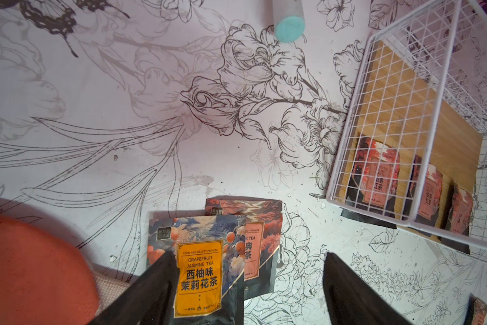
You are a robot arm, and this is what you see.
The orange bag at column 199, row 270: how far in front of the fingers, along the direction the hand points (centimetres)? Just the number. 2.9
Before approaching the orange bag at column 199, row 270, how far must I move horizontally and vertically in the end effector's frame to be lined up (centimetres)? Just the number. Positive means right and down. (-4.1, 5.0)
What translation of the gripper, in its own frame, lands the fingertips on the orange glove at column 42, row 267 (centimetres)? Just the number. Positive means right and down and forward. (-13.2, 2.1, 1.1)
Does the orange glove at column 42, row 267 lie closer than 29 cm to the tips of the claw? yes
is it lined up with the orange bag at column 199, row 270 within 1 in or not no
